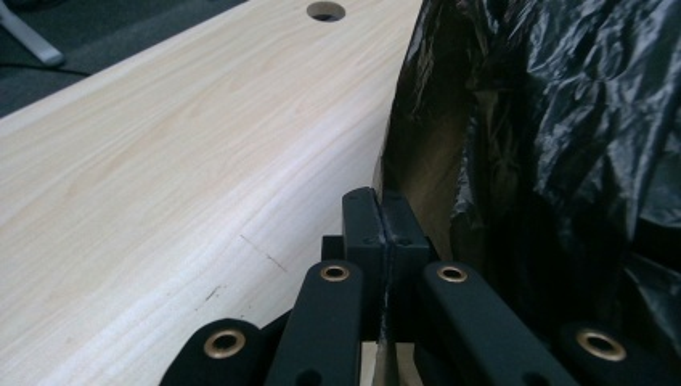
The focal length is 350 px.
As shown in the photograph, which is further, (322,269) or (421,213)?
(421,213)

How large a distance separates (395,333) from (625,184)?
2.45 inches

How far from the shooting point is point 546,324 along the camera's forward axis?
88 millimetres

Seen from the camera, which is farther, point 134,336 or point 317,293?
point 134,336

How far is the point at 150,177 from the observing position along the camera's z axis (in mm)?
283

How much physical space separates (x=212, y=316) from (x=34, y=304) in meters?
0.114

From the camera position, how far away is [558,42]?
0.094 m

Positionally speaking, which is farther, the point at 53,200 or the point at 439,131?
the point at 53,200

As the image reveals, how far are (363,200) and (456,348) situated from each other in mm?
58

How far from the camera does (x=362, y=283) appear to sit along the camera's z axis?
6.8cm

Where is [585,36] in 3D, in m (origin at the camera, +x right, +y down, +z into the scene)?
(0.066, -0.042, 0.093)

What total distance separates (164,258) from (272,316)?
0.291ft

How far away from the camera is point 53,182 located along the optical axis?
0.273 metres

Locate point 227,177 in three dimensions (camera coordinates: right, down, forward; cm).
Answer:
(-9.4, -1.3, 28.8)

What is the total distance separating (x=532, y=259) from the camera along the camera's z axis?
0.090 metres

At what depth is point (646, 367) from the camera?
5.1cm

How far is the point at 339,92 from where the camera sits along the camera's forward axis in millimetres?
357

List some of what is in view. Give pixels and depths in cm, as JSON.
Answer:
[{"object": "bag", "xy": [562, 161], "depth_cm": 8.6}]
